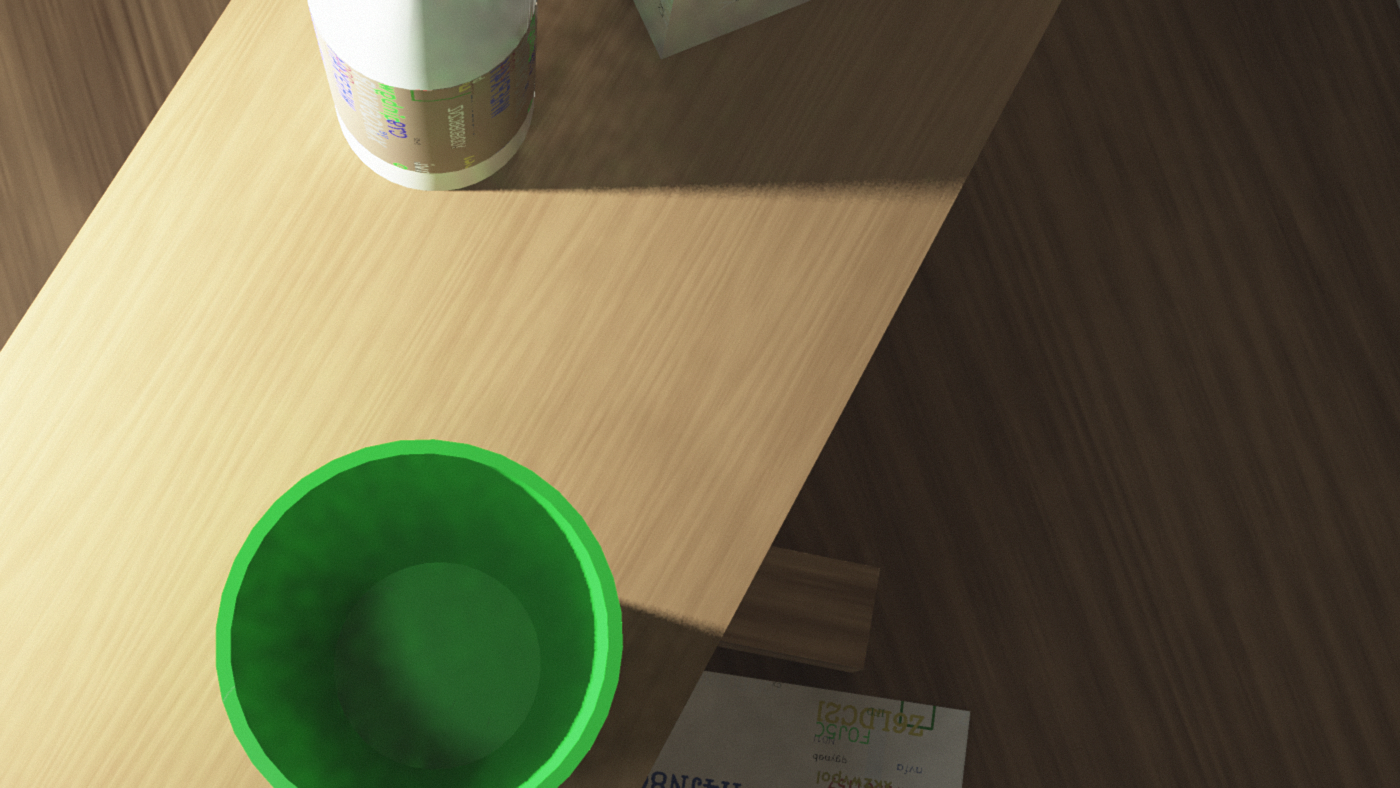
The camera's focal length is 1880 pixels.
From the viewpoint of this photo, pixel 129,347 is 47.9 cm away.
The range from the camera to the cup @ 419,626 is 46.9 cm.
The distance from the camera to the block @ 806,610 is 90.9 cm.
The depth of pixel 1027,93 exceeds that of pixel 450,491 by 59.8 cm.
